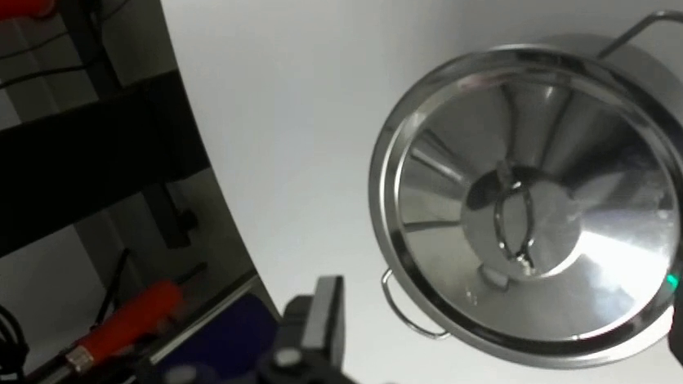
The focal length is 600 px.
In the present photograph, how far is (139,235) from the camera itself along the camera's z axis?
5.473ft

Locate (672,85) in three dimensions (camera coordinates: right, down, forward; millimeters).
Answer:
(112, -36, 196)

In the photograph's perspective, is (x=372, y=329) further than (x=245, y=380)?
Yes

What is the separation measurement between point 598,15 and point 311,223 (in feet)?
0.544

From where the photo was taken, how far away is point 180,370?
4.30 inches

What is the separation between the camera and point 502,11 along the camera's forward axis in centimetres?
21.8

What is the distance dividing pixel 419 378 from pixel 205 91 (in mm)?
184

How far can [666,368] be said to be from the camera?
23.4 centimetres

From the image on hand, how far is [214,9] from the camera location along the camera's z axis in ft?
0.948

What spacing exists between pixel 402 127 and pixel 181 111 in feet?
1.148

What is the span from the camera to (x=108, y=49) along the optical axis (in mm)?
1377

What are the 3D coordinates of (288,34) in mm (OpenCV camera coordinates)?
(-23, -69, 272)

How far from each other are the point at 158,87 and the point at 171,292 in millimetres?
162

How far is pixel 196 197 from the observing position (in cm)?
154.2

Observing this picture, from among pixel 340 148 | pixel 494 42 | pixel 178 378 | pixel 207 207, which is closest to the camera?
pixel 178 378

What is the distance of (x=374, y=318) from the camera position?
30.9 cm

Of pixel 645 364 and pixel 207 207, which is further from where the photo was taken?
pixel 207 207

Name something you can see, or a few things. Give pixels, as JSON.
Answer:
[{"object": "wire side handle", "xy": [409, 312]}, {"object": "small wire loop handle", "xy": [515, 220]}]
